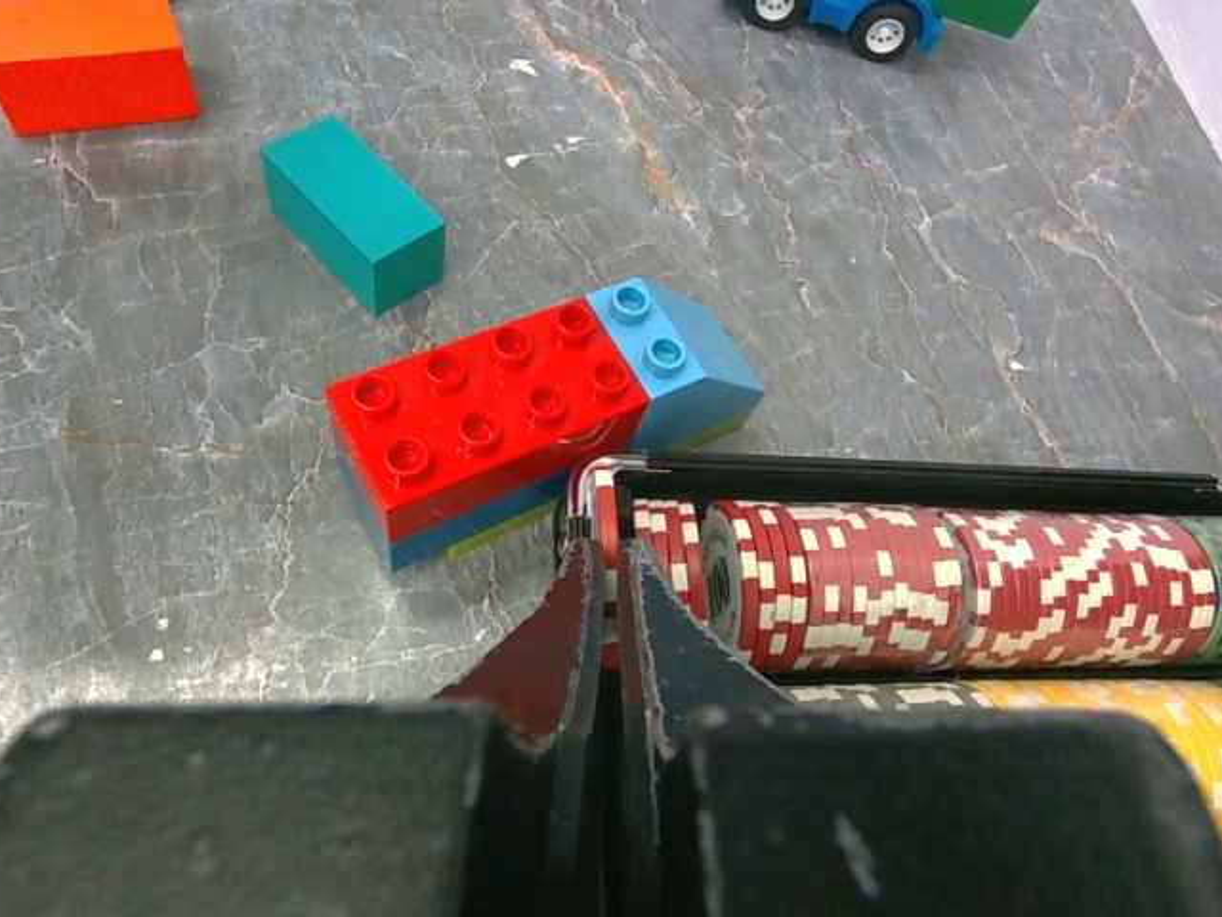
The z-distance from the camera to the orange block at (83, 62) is 23 cm.
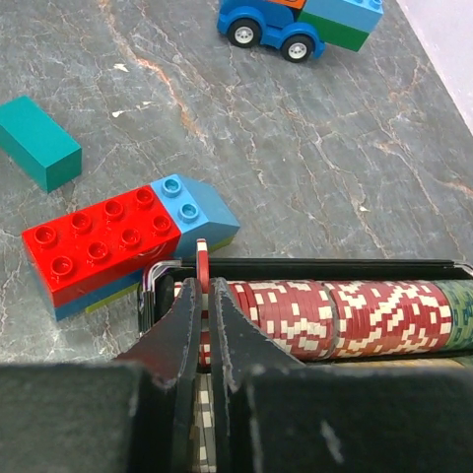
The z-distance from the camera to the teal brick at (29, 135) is 23 cm.
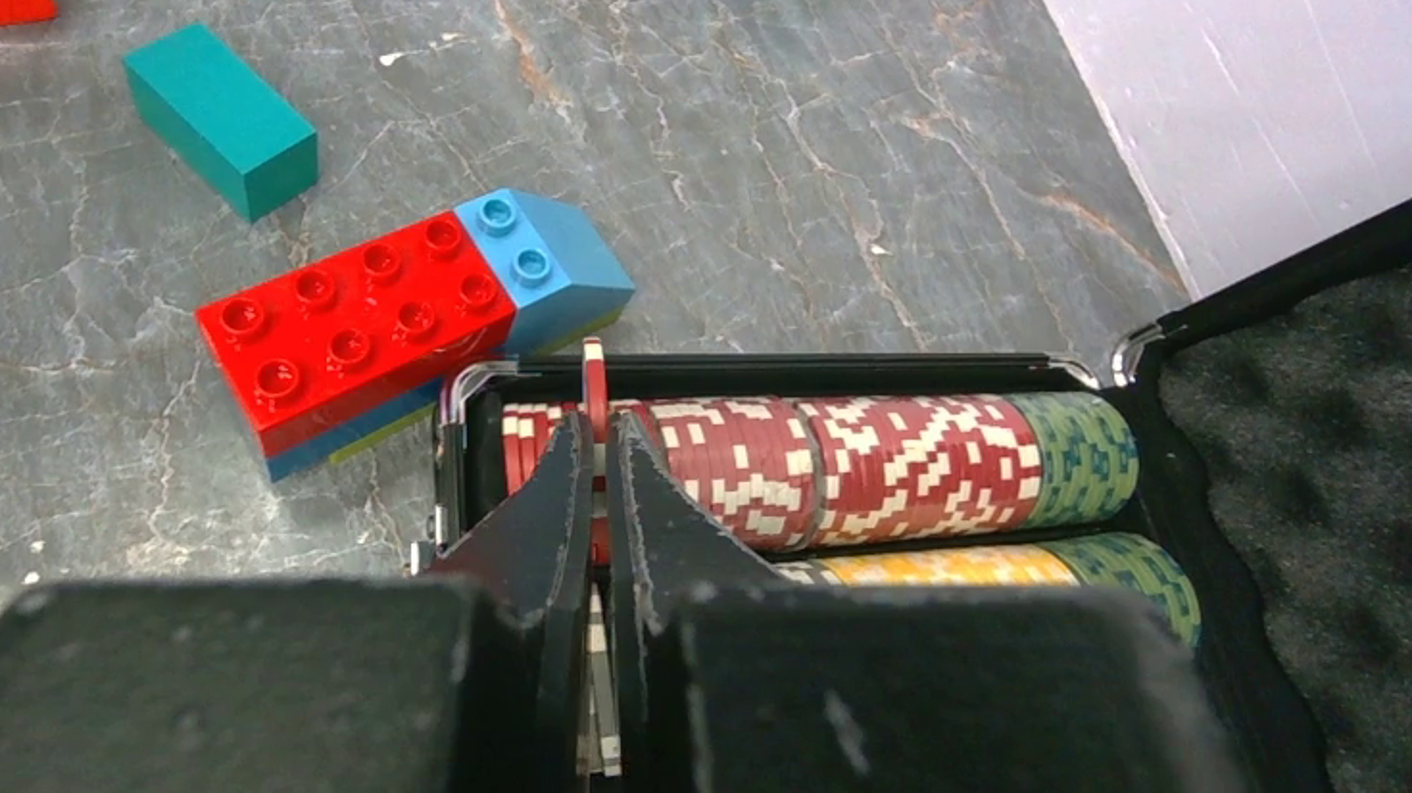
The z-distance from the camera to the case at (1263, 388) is 23 cm.
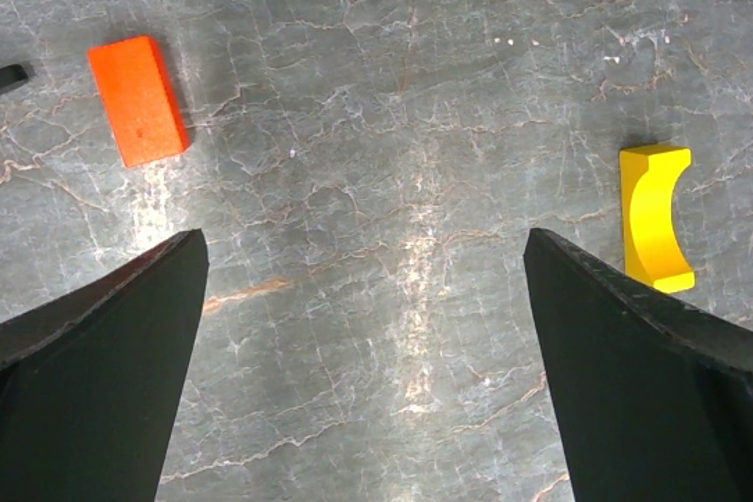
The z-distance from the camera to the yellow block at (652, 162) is 30 cm.
